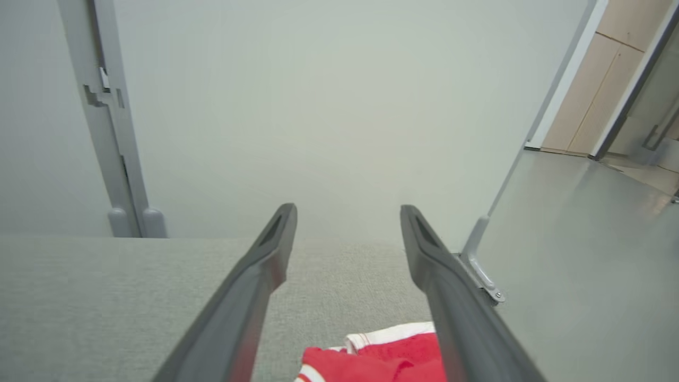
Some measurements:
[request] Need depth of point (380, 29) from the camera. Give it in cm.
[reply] 50.7 cm
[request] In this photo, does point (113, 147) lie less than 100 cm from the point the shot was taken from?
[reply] yes
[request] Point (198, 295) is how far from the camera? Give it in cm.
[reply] 27.4 cm
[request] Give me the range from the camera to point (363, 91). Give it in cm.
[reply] 55.9 cm
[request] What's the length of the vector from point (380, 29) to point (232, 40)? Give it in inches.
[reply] 11.1 in
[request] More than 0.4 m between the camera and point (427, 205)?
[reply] yes
